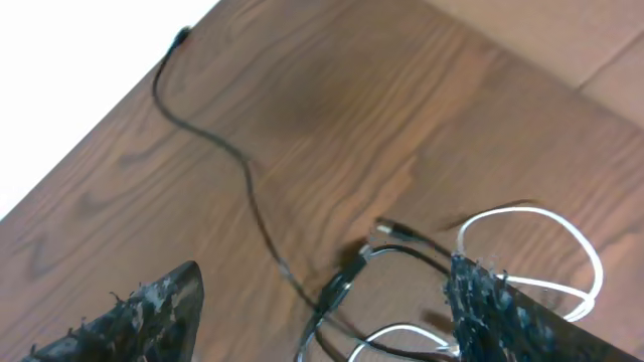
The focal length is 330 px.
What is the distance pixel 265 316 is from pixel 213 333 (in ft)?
0.190

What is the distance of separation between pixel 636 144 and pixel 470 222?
17.2 cm

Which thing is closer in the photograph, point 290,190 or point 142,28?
point 290,190

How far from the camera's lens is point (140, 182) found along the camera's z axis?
1.309ft

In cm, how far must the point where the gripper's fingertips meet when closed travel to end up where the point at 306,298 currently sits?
24.8

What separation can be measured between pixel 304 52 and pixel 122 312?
385 millimetres

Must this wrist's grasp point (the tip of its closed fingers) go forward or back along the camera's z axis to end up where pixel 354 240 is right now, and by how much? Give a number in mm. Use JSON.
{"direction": "forward", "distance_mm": 238}

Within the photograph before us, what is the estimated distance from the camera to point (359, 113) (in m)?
0.369

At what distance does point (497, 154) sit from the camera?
32.9 centimetres

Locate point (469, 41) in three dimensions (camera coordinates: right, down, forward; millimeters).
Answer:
(170, -156, 366)

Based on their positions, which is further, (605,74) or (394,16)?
(394,16)

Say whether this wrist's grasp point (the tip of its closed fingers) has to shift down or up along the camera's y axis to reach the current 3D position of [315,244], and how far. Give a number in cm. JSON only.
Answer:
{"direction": "down", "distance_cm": 3.3}

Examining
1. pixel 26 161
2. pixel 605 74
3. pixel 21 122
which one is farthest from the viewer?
pixel 26 161

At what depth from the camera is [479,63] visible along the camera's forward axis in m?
0.357

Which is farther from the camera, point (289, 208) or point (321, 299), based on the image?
point (289, 208)

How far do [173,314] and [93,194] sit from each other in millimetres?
418

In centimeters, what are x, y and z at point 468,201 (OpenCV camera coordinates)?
(14.8, 2.2, 32.2)

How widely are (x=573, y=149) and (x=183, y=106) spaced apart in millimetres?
439

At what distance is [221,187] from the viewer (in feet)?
1.237

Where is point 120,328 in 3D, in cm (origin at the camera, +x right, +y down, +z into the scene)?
(-3.8, 2.8, 6.1)

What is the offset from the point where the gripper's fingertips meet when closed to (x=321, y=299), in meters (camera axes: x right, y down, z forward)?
(0.003, 0.084, 0.230)

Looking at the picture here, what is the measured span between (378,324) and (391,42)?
310 millimetres

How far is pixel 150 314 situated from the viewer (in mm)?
68

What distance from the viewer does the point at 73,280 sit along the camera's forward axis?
381 millimetres

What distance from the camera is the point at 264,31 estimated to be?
0.424 m

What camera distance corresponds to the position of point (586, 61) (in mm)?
305

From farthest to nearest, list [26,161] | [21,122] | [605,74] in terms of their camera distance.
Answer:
[26,161] > [21,122] > [605,74]
